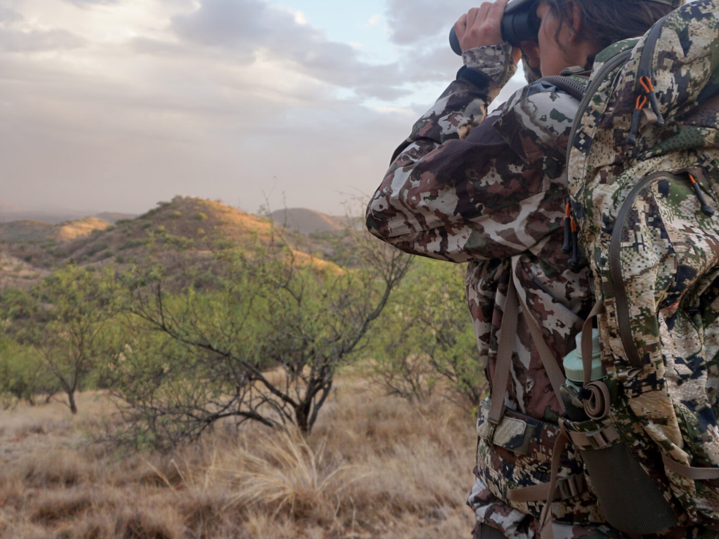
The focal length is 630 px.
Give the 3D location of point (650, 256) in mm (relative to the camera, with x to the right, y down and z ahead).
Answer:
(440, -23, 1026)

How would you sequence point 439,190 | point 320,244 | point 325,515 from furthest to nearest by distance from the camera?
point 320,244 > point 325,515 > point 439,190

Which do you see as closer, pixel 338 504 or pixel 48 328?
pixel 338 504

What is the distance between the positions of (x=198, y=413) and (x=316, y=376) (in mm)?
1428

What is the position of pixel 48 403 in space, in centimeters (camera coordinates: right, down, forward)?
(-1064, 455, 2071)

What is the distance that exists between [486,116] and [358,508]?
4.28 meters

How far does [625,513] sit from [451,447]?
5.64 metres

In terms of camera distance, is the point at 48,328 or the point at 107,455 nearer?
the point at 107,455

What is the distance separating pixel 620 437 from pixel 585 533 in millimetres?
270

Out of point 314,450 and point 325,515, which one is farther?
point 314,450

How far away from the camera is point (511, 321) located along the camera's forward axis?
1298 mm

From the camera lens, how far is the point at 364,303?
760cm

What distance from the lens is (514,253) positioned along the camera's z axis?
4.24ft

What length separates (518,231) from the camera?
1271 mm

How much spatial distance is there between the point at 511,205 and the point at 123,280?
21.3 feet

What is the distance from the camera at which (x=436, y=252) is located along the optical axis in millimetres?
1406

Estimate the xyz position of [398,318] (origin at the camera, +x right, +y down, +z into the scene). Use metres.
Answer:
(0.48, 0.64, 8.59)

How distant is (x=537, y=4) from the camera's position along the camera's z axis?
57.8 inches

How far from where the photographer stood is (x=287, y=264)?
753 centimetres

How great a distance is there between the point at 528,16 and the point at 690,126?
0.53 m

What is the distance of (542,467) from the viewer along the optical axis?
1.29 meters

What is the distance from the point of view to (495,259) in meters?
1.40

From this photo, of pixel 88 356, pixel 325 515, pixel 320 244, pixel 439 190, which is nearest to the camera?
pixel 439 190
